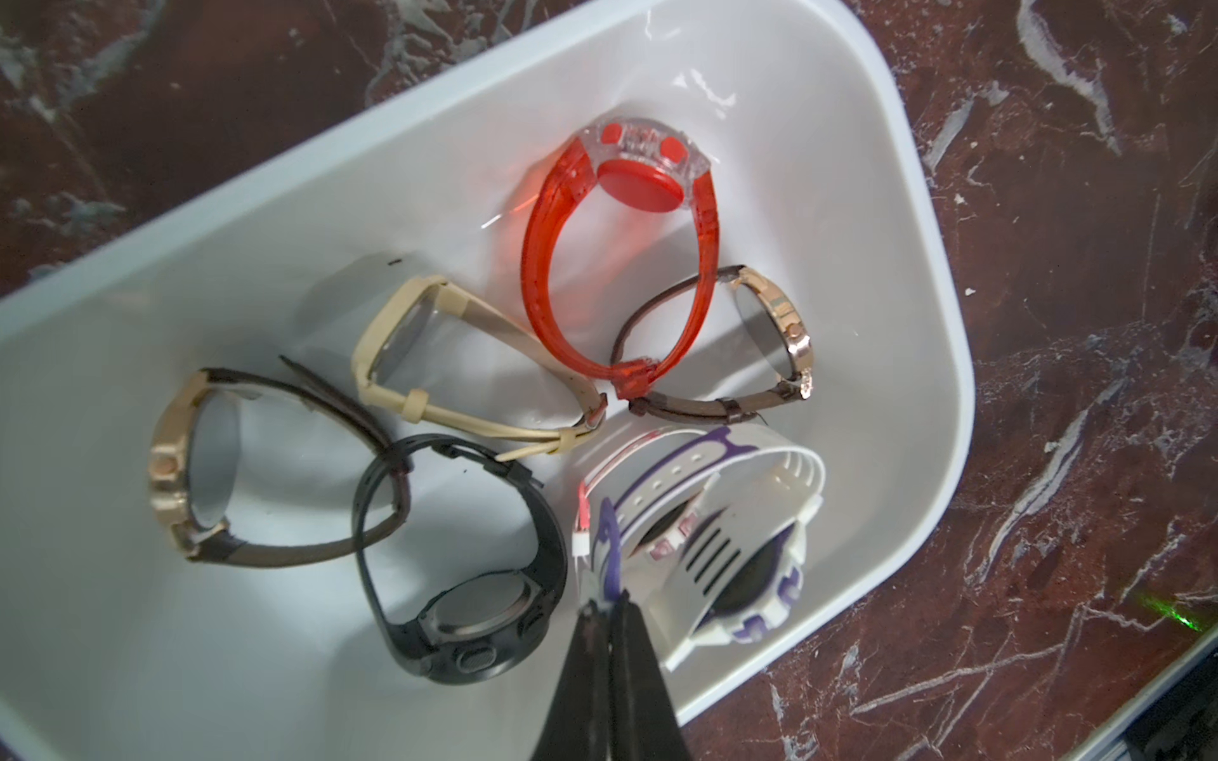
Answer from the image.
how wide would u say the red watch is
(in cm) Just the number.

6.3

What's the camera depth reading for the red watch in cm? Just the number.

12.6

